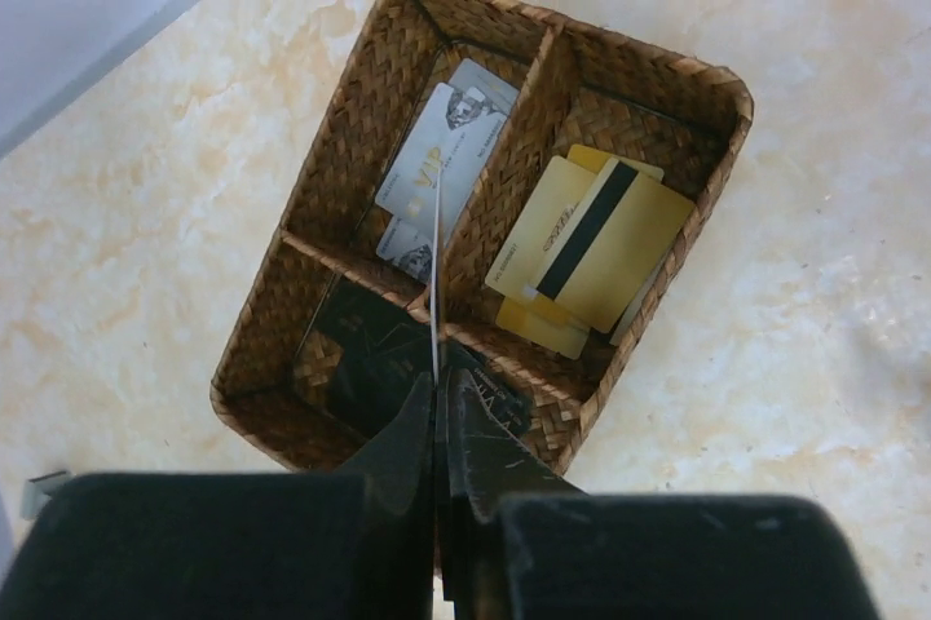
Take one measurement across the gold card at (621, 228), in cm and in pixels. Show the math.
Real span ≈ 8.4 cm
Endpoints: (569, 309), (653, 180)
Span in pixels = √((653 − 569)² + (309 − 180)²) = 154 px
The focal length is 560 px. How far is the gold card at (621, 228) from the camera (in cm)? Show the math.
Depth = focal length × real span ÷ span in pixels = 560 × 8.4 ÷ 154 = 30.5 cm
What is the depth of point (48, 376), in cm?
47.5
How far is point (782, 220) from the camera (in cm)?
29.0
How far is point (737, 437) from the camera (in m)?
0.297
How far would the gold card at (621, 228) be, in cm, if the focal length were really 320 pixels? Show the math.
Depth = focal length × real span ÷ span in pixels = 320 × 8.4 ÷ 154 = 17.5 cm
